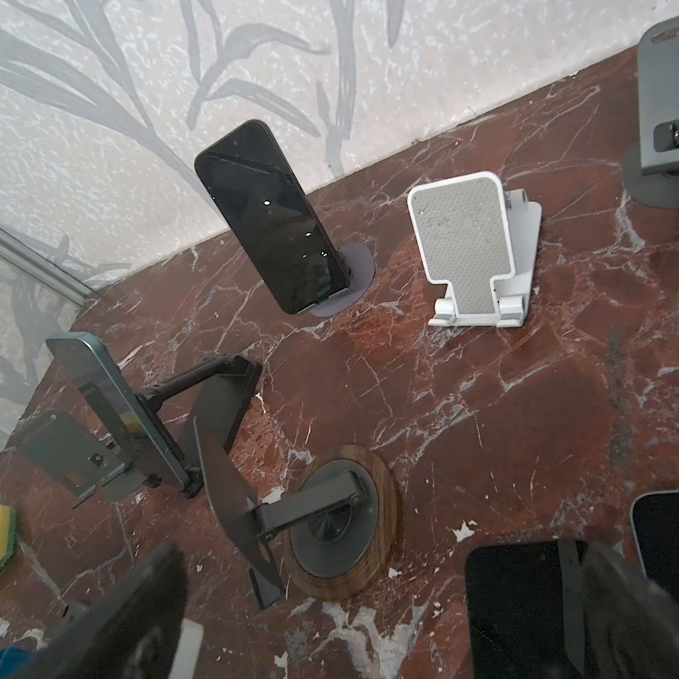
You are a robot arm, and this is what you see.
depth to the black folding phone stand at x=151, y=458 (m) = 0.351
end effector tip to the back phone at x=246, y=174 distance (m) = 0.309
the round wooden-based stand at x=341, y=547 left-right relation to gripper = left
the black folding phone stand at x=151, y=458 sideways distance from gripper (m) = left 0.185
forward end effector travel left to the round wooden-based stand at x=341, y=547 (m) = 0.121
